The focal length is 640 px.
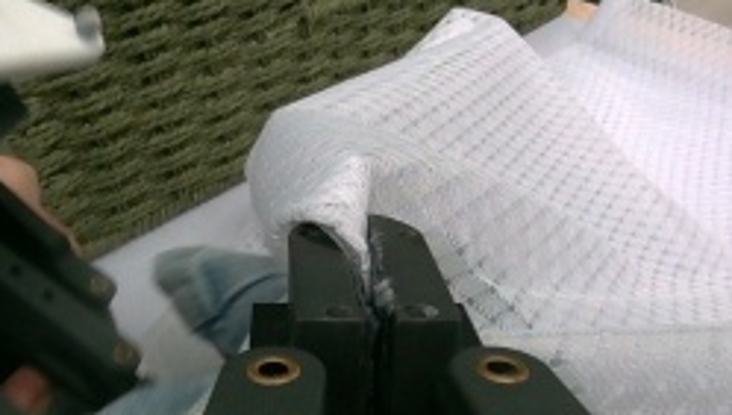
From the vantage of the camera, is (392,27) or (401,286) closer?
(401,286)

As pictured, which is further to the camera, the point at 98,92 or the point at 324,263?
the point at 98,92

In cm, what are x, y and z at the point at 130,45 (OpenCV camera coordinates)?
(-9.5, -6.5, 25.4)

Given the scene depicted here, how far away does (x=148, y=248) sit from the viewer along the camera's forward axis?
28.8 cm

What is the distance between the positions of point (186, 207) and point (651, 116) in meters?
0.24

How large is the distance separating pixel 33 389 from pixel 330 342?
0.333ft

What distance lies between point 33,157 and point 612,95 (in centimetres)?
29.5

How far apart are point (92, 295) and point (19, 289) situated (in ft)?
0.06

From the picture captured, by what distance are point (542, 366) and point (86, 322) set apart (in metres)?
0.11

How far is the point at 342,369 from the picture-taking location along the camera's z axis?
0.268 ft

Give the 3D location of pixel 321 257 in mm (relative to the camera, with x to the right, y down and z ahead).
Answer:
(-7, 8, 98)

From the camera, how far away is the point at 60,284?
0.15 metres

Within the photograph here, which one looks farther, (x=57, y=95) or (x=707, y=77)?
(x=707, y=77)

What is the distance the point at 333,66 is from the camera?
13.04 inches

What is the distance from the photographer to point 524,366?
75 millimetres

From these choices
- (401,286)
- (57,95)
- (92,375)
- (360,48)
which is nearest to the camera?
(401,286)

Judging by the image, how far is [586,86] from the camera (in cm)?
37.5

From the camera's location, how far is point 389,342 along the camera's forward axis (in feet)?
0.27

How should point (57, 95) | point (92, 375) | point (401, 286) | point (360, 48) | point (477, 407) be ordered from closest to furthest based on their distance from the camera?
point (477, 407) < point (401, 286) < point (92, 375) < point (57, 95) < point (360, 48)

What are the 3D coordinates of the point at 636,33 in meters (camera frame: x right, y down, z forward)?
(0.159, -0.102, 0.400)

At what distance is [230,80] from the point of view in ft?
0.96

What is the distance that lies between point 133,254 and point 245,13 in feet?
0.39

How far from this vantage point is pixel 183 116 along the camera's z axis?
0.28 meters
